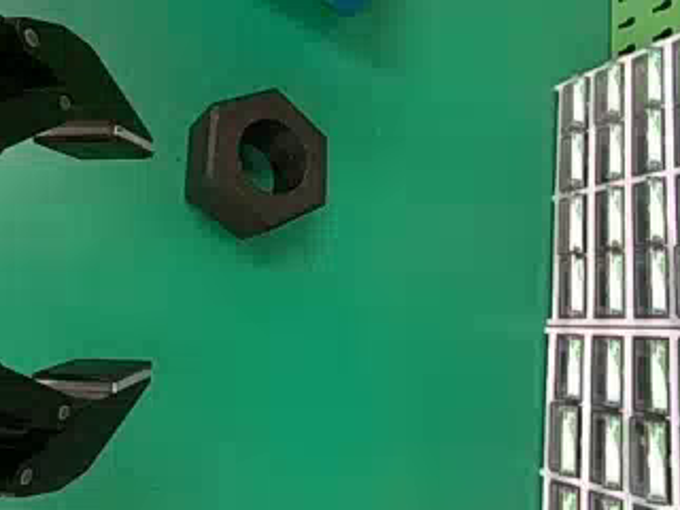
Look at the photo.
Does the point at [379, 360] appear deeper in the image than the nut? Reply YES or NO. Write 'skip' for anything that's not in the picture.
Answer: YES.
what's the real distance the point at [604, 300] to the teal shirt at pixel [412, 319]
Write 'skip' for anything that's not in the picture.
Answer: skip
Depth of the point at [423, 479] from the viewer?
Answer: 417 mm.
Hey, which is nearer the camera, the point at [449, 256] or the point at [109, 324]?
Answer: The point at [109, 324].
